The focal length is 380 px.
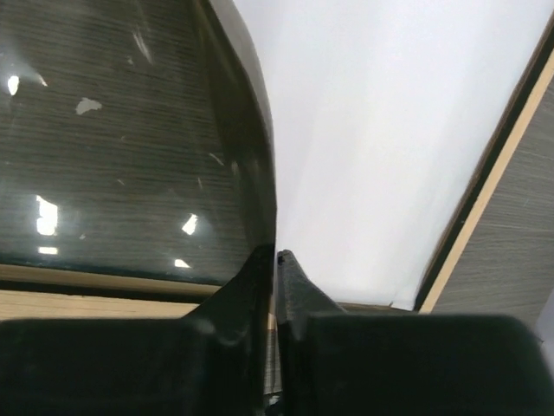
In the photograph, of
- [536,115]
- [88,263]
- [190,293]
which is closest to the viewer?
[88,263]

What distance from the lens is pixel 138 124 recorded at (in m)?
0.176

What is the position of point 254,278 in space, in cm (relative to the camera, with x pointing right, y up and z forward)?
(-0.7, -2.0, 10.7)

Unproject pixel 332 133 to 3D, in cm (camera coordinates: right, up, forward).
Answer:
(3.4, 4.5, 22.6)

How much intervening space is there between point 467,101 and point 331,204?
0.126 metres

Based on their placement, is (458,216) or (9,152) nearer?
(9,152)

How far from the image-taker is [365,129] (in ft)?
0.773

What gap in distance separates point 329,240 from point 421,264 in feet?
0.340

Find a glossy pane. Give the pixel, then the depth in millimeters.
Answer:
(91,130), 169 millimeters

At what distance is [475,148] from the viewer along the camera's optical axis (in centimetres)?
28.8

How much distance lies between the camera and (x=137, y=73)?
0.553 feet

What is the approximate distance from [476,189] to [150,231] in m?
0.256

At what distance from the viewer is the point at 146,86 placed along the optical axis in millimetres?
172

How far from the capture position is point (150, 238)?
19.9 cm

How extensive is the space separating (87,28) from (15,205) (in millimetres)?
84

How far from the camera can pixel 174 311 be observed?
20.9cm

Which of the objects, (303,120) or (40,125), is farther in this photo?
(303,120)

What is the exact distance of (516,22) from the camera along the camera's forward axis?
25.9 centimetres
